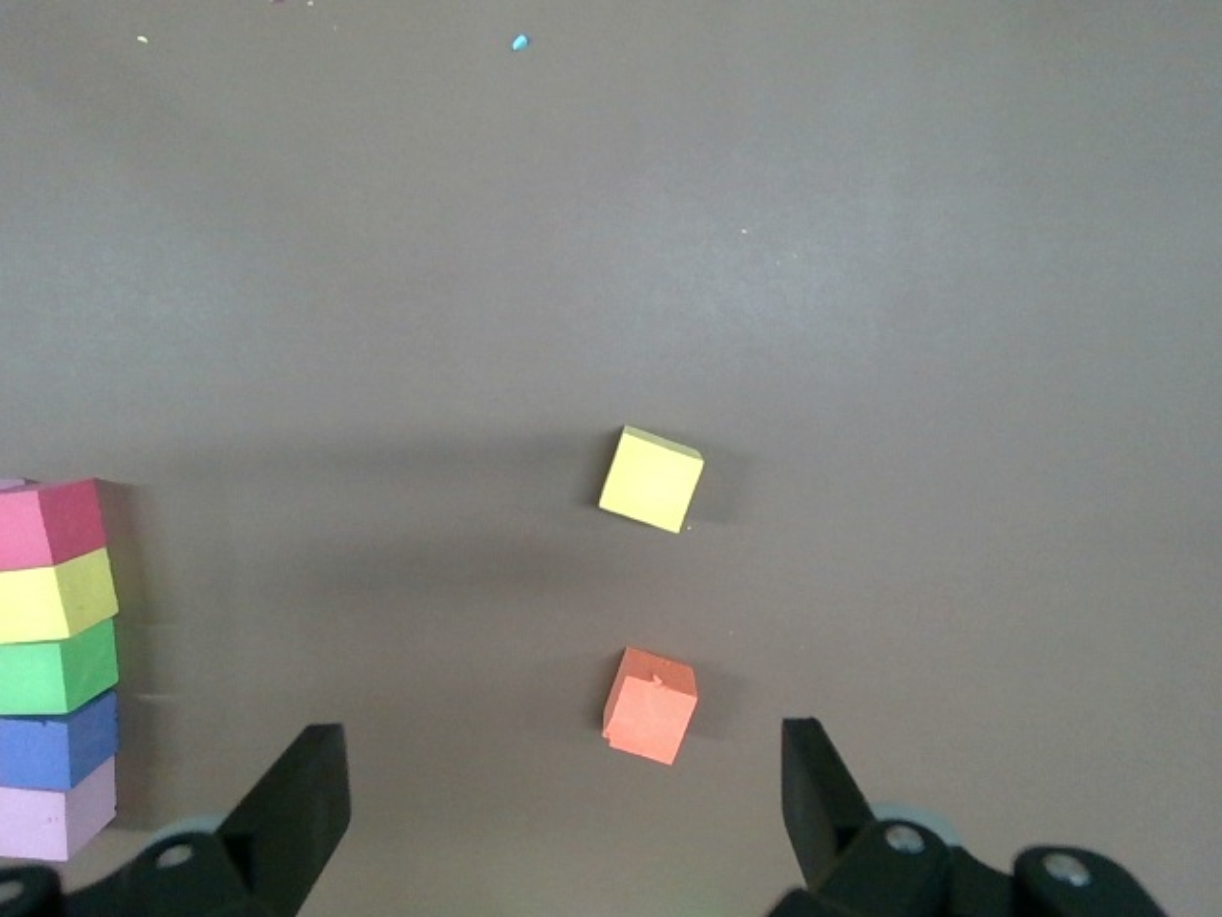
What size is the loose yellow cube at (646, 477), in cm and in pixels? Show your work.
Physical size ≈ 6.6 cm
Opposite edges: (609, 465), (694, 494)
Size in pixels = √((694 − 609)² + (494 − 465)²) = 90 px
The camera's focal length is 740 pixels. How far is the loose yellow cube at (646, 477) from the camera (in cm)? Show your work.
Distance = focal length × physical size ÷ size in pixels = 740 × 6.6 ÷ 90 = 54.3 cm
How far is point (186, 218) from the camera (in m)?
0.580
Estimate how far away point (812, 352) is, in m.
0.583
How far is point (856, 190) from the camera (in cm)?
56.3
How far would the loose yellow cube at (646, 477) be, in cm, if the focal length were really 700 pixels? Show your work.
Distance = focal length × physical size ÷ size in pixels = 700 × 6.6 ÷ 90 = 51.3 cm
